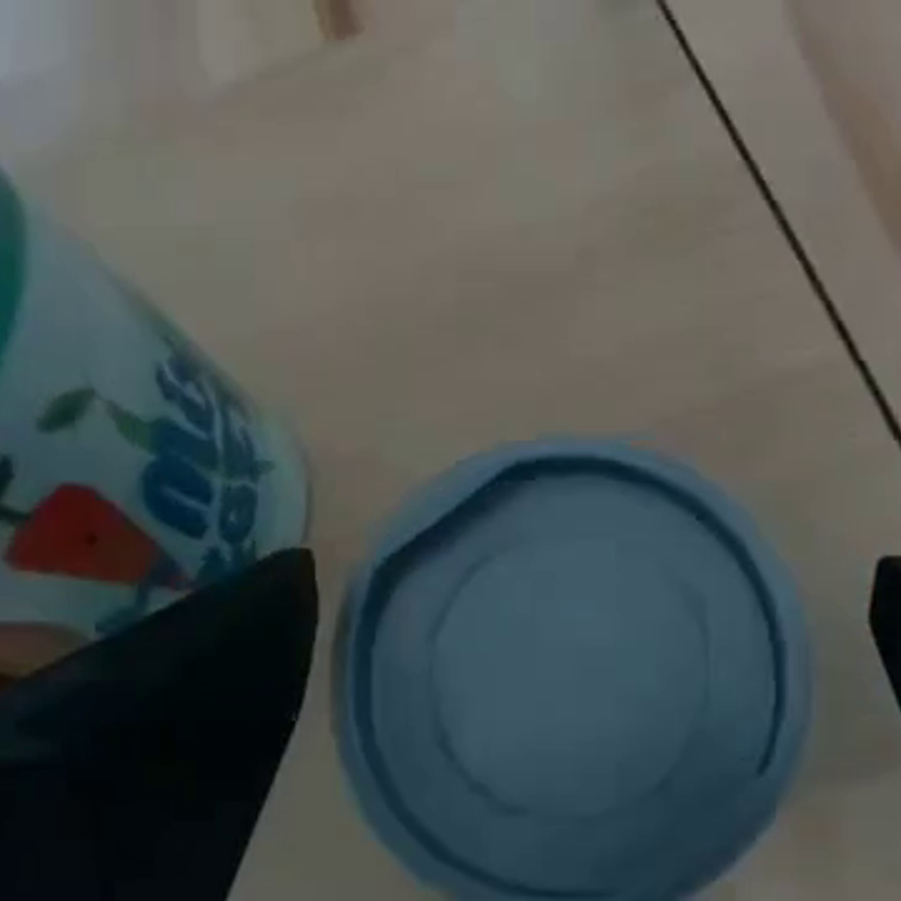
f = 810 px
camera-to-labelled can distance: 9cm
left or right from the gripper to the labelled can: Left
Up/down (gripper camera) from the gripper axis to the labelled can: Up
